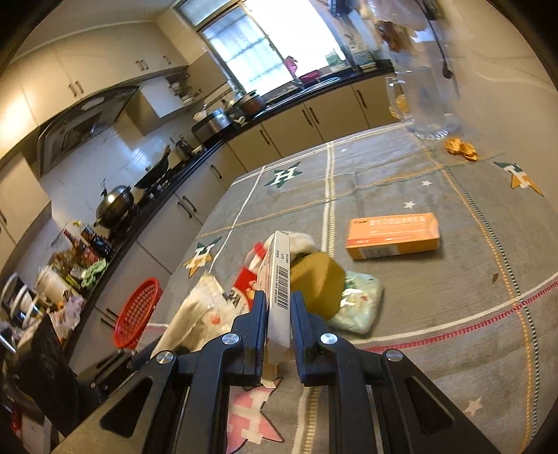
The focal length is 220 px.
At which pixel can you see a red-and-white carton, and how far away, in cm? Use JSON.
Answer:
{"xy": [244, 283], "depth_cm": 24.0}

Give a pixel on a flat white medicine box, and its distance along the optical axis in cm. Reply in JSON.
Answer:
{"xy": [279, 279], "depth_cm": 13.5}

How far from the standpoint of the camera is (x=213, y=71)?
1.574 meters

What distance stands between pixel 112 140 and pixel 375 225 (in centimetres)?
192.5

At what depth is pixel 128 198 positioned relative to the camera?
1.069 m

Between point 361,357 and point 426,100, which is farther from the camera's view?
point 426,100

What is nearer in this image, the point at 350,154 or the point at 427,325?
the point at 427,325

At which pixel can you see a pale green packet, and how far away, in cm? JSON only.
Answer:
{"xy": [359, 304], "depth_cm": 17.9}

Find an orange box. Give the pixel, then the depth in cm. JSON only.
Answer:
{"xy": [392, 236], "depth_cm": 19.9}

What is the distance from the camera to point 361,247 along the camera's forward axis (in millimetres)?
217

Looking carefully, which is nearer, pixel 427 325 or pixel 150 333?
pixel 427 325

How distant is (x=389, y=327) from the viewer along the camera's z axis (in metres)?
0.162

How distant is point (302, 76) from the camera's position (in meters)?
1.459

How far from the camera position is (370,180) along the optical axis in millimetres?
325

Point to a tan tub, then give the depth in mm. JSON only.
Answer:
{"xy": [317, 279], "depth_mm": 187}

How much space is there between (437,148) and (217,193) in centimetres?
139.5

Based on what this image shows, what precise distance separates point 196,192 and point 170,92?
1128mm

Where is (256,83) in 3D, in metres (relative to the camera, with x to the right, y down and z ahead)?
(-0.197, -1.608, 1.743)

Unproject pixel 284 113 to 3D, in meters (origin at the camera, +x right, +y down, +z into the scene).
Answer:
(0.065, -0.928, 1.362)

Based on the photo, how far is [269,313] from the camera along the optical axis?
0.362 feet

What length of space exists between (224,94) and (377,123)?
1.519m

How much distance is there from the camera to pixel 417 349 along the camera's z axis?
0.132 m
